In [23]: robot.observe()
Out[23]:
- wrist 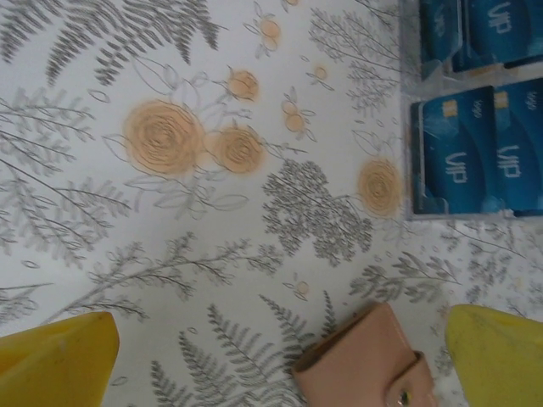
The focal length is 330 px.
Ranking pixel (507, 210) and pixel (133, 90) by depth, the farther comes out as pixel (507, 210).
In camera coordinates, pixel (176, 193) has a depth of 0.174 m.
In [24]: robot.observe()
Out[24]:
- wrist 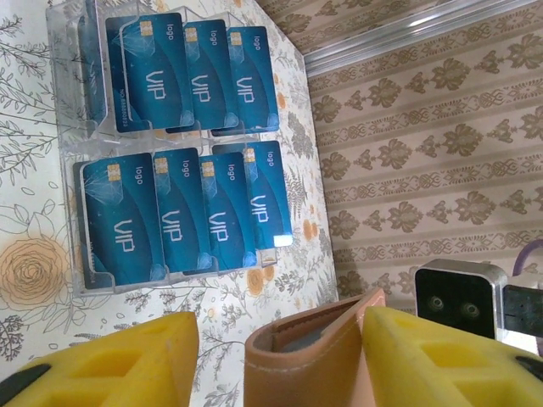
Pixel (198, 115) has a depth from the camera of 0.245 m.
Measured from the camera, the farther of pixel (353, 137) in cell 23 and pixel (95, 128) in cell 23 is pixel (353, 137) in cell 23.
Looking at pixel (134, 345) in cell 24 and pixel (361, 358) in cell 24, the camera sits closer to pixel (134, 345) in cell 24.
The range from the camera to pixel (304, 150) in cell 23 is 0.210 m.
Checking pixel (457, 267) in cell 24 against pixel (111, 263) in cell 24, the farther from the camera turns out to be pixel (111, 263) in cell 24.
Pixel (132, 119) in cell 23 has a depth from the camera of 0.168 m.
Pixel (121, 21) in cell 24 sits 0.237 m from the camera.
